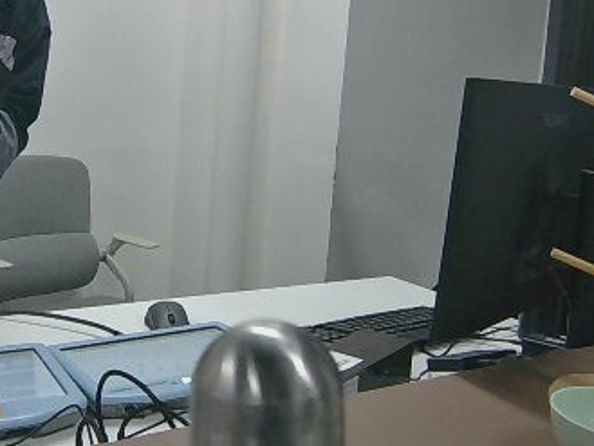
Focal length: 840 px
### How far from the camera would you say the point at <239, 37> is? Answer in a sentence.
It's roughly 270 cm from the lens.

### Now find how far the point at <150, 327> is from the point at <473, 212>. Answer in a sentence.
They're about 60 cm apart.

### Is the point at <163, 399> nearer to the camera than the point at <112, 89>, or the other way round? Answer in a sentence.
It looks like the point at <163, 399> is nearer.

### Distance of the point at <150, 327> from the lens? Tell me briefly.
Maybe 139 cm.

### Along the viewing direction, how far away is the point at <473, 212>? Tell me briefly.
Around 104 cm.

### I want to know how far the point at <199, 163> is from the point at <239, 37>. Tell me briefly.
Approximately 48 cm.

